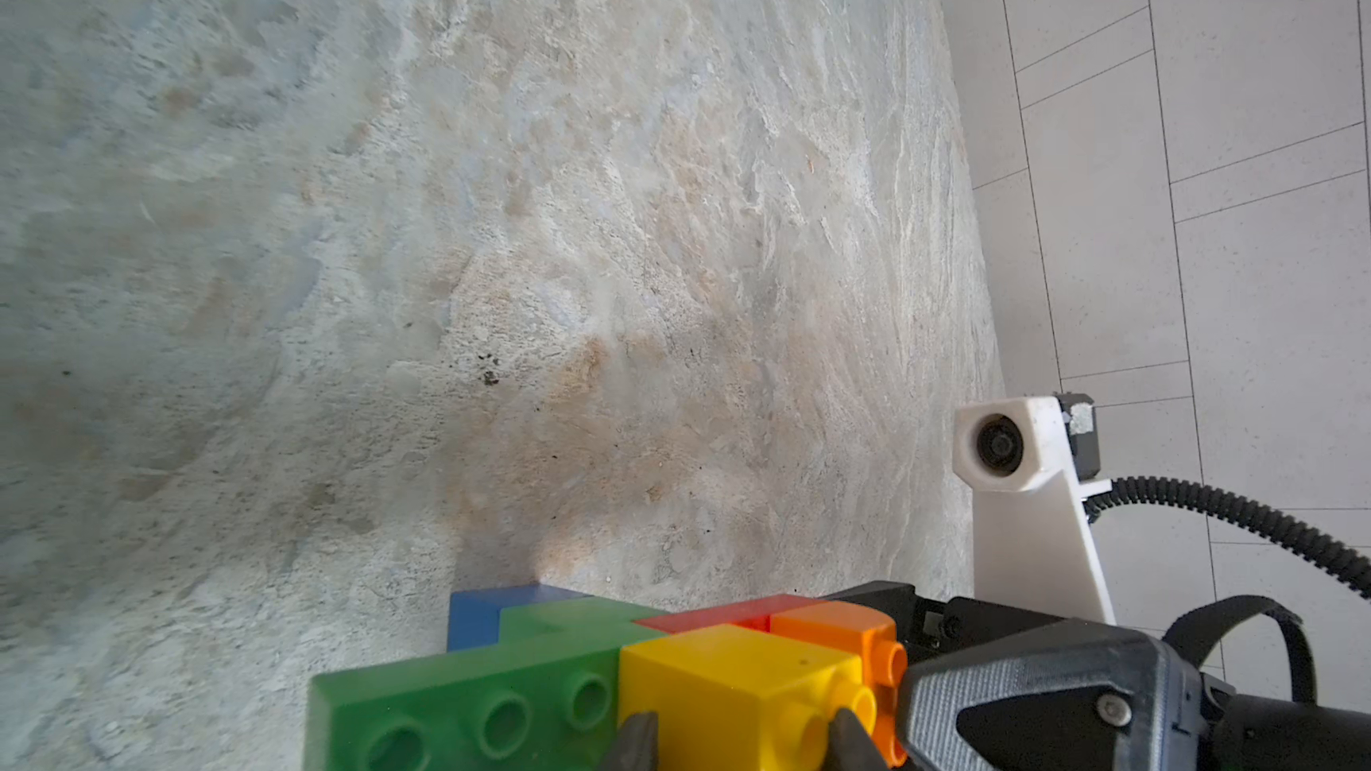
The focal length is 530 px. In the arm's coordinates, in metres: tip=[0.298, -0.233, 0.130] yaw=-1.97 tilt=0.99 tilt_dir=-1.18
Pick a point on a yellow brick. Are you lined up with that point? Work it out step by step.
Yellow brick: pixel (744, 692)
Spot straight below the gripper: (474, 637)
Offset right in the picture ≈ -0.013 m (as if seen from straight overhead; perspective puts the point's pixel right of the landing spot)
Offset up in the picture ≈ 0.011 m (as if seen from straight overhead; perspective puts the point's pixel below the landing spot)
Picture right, in the arm's axes = (cos(yaw), sin(yaw)) = (cos(-1.97), sin(-1.97)) = (-0.389, -0.921)
Picture up, in the arm's axes = (-sin(yaw), cos(yaw)) = (0.921, -0.389)
Move = offset right × picture right + offset up × picture up = -0.013 × (-0.389, -0.921) + 0.011 × (0.921, -0.389) = (0.015, 0.008) m
Goal = tip + move = (0.298, -0.233) + (0.015, 0.008) = (0.313, -0.225) m
Distance to move = √(0.015² + 0.008²) = 0.017 m
Lined up (within 0.02 m)? 0.017 < 0.02, so yes
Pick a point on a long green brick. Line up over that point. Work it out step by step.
Long green brick: pixel (442, 738)
Spot straight below the gripper: (474, 637)
Offset right in the picture ≈ -0.043 m
Offset up in the picture ≈ 0.005 m (as if seen from straight overhead; perspective puts the point's pixel below the landing spot)
Picture right, in the arm's axes = (cos(yaw), sin(yaw)) = (cos(-1.97), sin(-1.97)) = (-0.389, -0.921)
Picture up, in the arm's axes = (-sin(yaw), cos(yaw)) = (0.921, -0.389)
Move = offset right × picture right + offset up × picture up = -0.043 × (-0.389, -0.921) + 0.005 × (0.921, -0.389) = (0.021, 0.038) m
Goal = tip + move = (0.298, -0.233) + (0.021, 0.038) = (0.319, -0.195) m
Distance to move = √(0.021² + 0.038²) = 0.043 m
Lined up to begin with (within 0.02 m)? 0.043 ≥ 0.02, so no
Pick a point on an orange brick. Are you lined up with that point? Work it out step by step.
Orange brick: pixel (845, 626)
Spot straight below the gripper: (474, 637)
Offset right in the picture ≈ 0.031 m
Offset up in the picture ≈ 0.012 m
Picture right, in the arm's axes = (cos(yaw), sin(yaw)) = (cos(-1.97), sin(-1.97)) = (-0.389, -0.921)
Picture up, in the arm's axes = (-sin(yaw), cos(yaw)) = (0.921, -0.389)
Move = offset right × picture right + offset up × picture up = 0.031 × (-0.389, -0.921) + 0.012 × (0.921, -0.389) = (-0.001, -0.033) m
Goal = tip + move = (0.298, -0.233) + (-0.001, -0.033) = (0.297, -0.266) m
Distance to move = √((-0.001)² + (-0.033)²) = 0.033 m
Lined up (within 0.02 m)? 0.033 ≥ 0.02, so no
